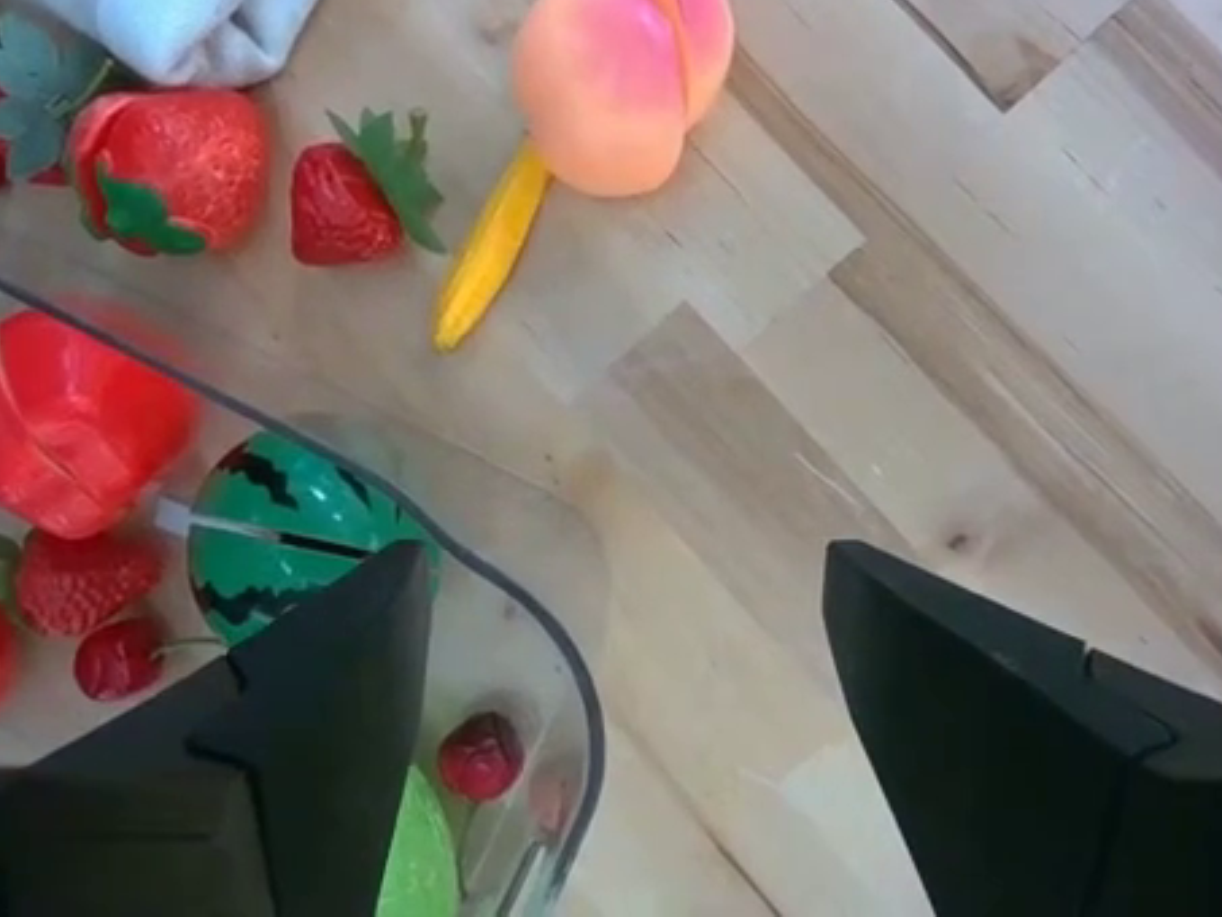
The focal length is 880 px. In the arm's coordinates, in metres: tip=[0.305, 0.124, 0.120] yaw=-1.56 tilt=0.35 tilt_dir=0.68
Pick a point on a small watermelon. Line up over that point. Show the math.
Small watermelon: pixel (284, 546)
Where the gripper would land: (716, 455)
Gap right in the picture: about -0.088 m
Gap up in the picture: about -0.014 m
Picture right, in the arm's axes = (cos(yaw), sin(yaw)) = (cos(-1.56), sin(-1.56)) = (0.011, -1.000)
Picture up, in the arm's axes = (-sin(yaw), cos(yaw)) = (1.000, 0.011)
Move = gap right * picture right + gap up * picture up = -0.088 * (0.011, -1.000) + (-0.014) * (1.000, 0.011) = (-0.015, 0.088) m
Goal = tip + move = (0.305, 0.124) + (-0.015, 0.088) = (0.290, 0.212) m
Length of the move = sqrt((-0.015)^2 + 0.088^2) = 0.089 m
Already lined up (within 0.02 m)? 0.089 >= 0.02, so no
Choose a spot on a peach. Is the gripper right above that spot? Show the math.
Peach: pixel (627, 44)
Where the gripper would land: (716, 455)
Gap right in the picture: about -0.017 m
Gap up in the picture: about 0.094 m
Picture right, in the arm's axes = (cos(yaw), sin(yaw)) = (cos(-1.56), sin(-1.56)) = (0.011, -1.000)
Picture up, in the arm's axes = (-sin(yaw), cos(yaw)) = (1.000, 0.011)
Move = gap right * picture right + gap up * picture up = -0.017 * (0.011, -1.000) + 0.094 * (1.000, 0.011) = (0.094, 0.018) m
Goal = tip + move = (0.305, 0.124) + (0.094, 0.018) = (0.399, 0.142) m
Length of the move = sqrt(0.094^2 + 0.018^2) = 0.096 m
Lined up (within 0.02 m)? 0.096 >= 0.02, so no
